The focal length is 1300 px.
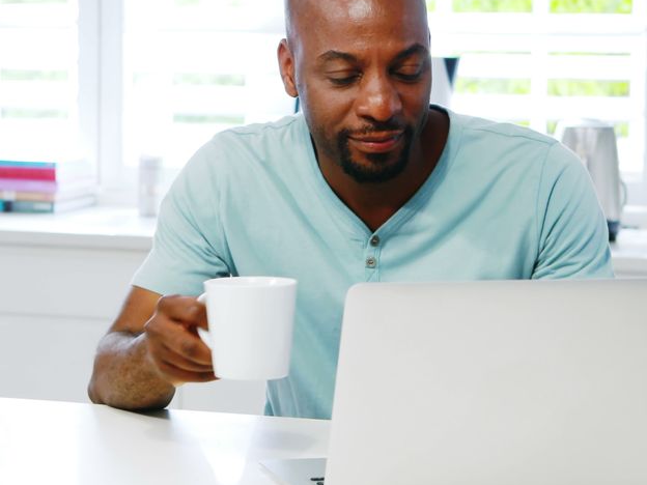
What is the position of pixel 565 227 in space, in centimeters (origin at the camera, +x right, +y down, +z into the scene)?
(28, -2, 153)

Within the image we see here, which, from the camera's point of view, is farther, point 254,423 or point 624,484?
point 254,423

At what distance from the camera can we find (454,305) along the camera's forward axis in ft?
3.15

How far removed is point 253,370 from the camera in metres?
1.05

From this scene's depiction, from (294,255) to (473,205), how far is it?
22cm

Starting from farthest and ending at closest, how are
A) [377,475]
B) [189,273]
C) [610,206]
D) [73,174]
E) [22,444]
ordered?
[73,174] > [610,206] > [189,273] > [22,444] > [377,475]

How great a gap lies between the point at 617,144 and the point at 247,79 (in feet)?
2.77

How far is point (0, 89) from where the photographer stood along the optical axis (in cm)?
310

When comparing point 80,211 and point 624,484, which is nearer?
point 624,484

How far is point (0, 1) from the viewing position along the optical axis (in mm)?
3116

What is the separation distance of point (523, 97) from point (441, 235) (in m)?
1.40

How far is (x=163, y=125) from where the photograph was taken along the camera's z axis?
3.06 metres

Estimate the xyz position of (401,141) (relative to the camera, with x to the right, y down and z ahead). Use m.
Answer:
(0.09, -0.11, 1.44)

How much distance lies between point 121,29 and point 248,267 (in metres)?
1.61

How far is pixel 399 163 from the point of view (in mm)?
1458

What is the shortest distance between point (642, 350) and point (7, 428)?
0.62m

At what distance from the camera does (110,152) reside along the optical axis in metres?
3.11

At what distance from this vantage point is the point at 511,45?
114 inches

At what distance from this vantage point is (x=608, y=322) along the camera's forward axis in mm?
991

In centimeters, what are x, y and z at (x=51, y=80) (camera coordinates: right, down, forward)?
(-65, -39, 311)

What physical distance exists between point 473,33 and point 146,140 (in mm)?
806

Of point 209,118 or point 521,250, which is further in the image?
point 209,118

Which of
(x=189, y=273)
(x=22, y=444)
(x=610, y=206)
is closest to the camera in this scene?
(x=22, y=444)
